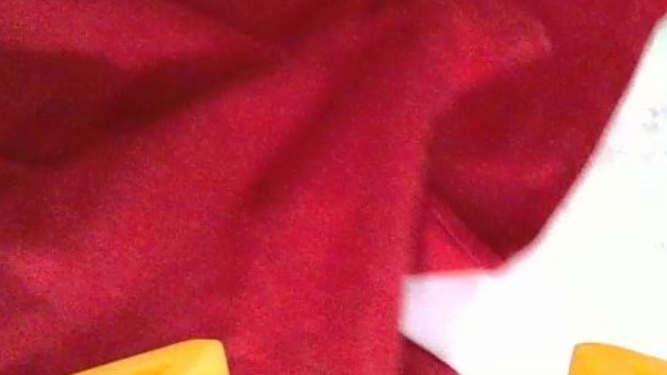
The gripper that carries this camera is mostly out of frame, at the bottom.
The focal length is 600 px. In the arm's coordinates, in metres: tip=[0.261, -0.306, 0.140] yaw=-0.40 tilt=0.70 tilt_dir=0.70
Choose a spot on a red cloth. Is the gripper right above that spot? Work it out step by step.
Red cloth: pixel (239, 75)
Where the gripper would land: (283, 305)
Error right in the image ≈ -0.015 m
Error up in the image ≈ 0.075 m
Image right, in the arm's axes = (cos(yaw), sin(yaw)) = (cos(-0.40), sin(-0.40)) = (0.921, -0.389)
Image up, in the arm's axes = (-sin(yaw), cos(yaw)) = (0.389, 0.921)
Move = error right × image right + error up × image up = -0.015 × (0.921, -0.389) + 0.075 × (0.389, 0.921) = (0.015, 0.075) m
Target = tip + move = (0.261, -0.306) + (0.015, 0.075) = (0.276, -0.231) m
Length of the move = √(0.015² + 0.075²) = 0.076 m
Lined up (within 0.02 m)? 0.076 ≥ 0.02, so no
